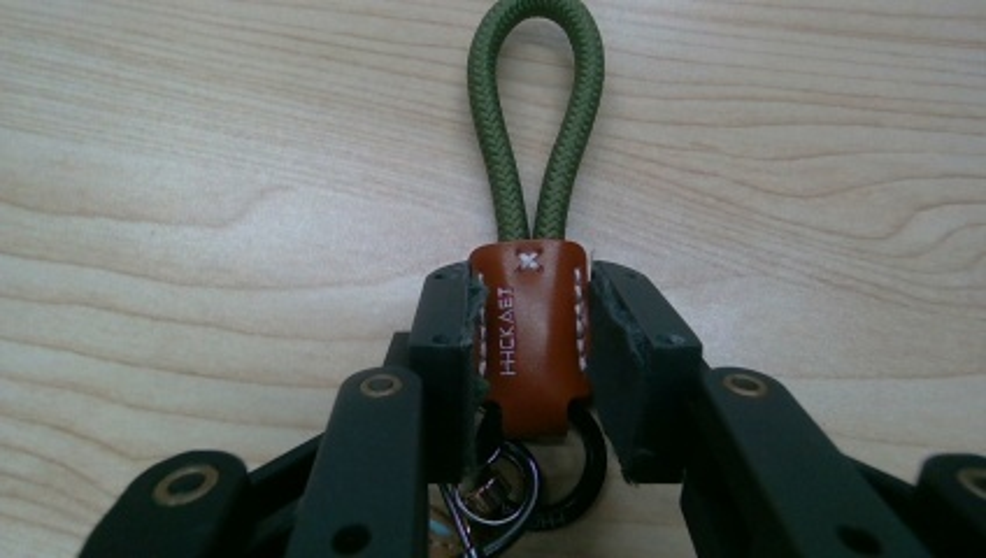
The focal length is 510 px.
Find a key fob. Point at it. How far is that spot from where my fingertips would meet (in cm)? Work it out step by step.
Where the fingertips would meet: pixel (531, 308), depth ≈ 11.2 cm
Key fob: pixel (529, 338), depth ≈ 8.6 cm
Forward = object depth - fingertip depth = 8.6 - 11.2 = -2.6 cm
Right of the fingertips ≈ -0.3 cm
Down from the fingertips ≈ 0.4 cm
Distance = √(forward² + right² + down²) = √((-2.6)² + (-0.3)² + 0.4²) = 2.6 cm
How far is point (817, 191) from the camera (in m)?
0.12
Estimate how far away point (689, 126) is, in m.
0.12
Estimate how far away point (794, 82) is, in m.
0.13
